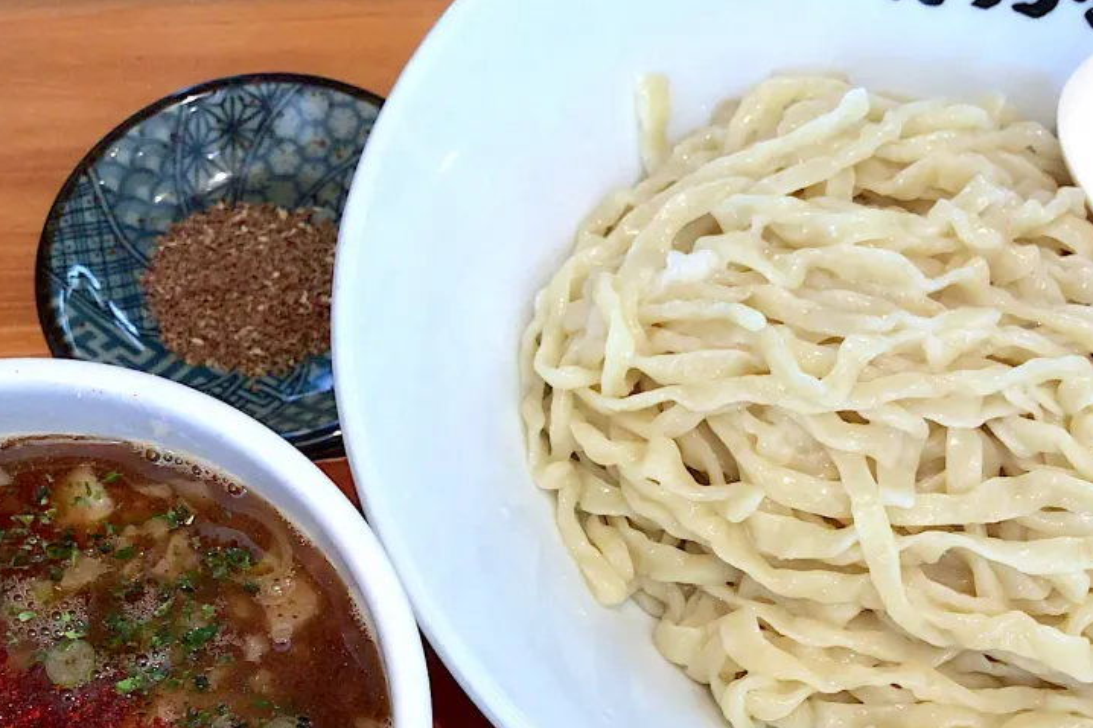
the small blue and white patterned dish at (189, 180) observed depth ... 397 millimeters
